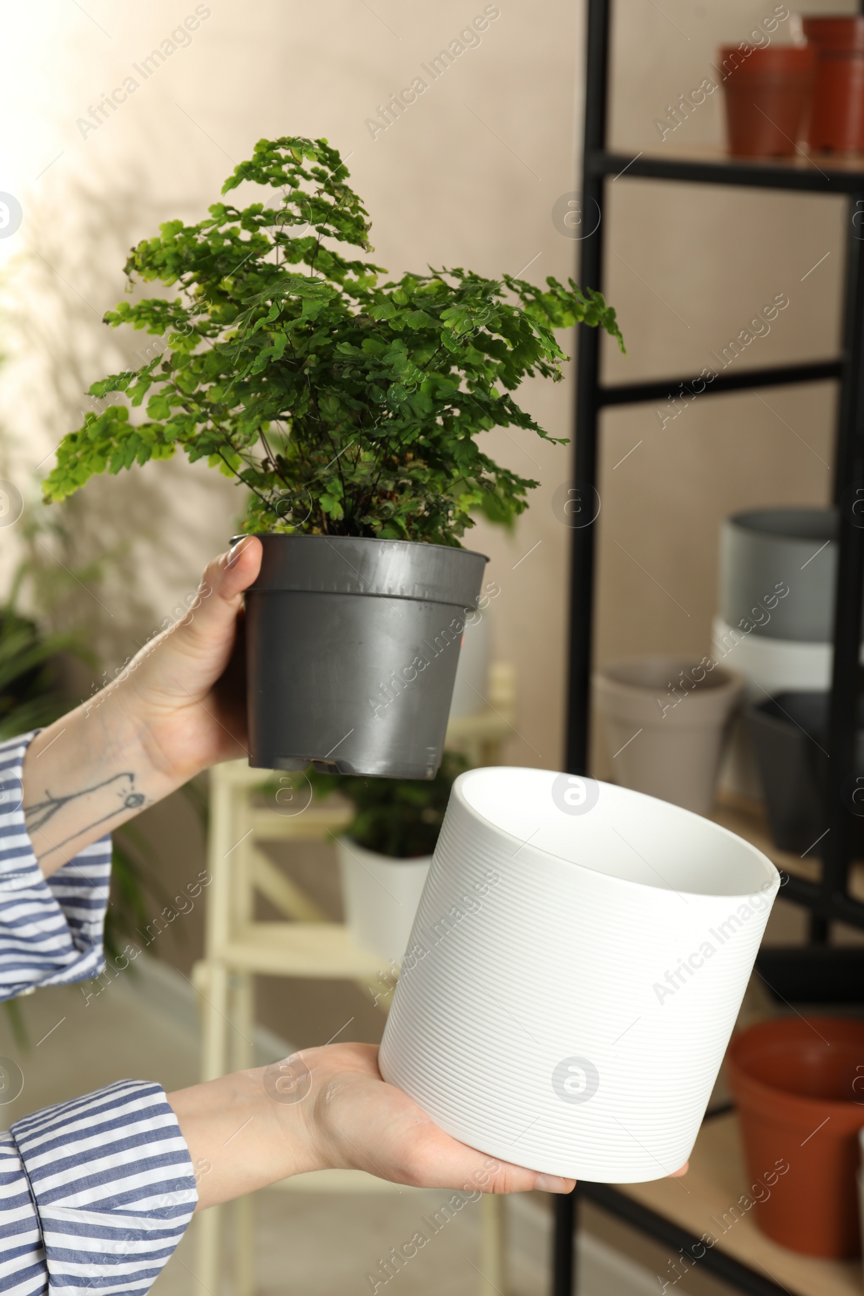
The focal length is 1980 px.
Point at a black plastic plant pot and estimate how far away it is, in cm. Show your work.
Location: (355, 652)
Edges: (303, 769), (402, 541)
Apparent size = √((402 − 303)² + (769 − 541)²) = 249 px
Physical size ≈ 12.9 cm
Distance from the camera = focal length × physical size / apparent size = 1980 × 12.9 / 249 = 102.6 cm
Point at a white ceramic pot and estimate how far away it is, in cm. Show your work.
Location: (574, 973)
Edges: (531, 1168), (617, 787)
Apparent size = √((617 − 531)² + (1168 − 787)²) = 391 px
Physical size ≈ 18.7 cm
Distance from the camera = focal length × physical size / apparent size = 1980 × 18.7 / 391 = 94.7 cm
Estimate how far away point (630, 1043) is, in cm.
93.5
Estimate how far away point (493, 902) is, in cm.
94.0
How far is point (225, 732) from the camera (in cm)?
111.3
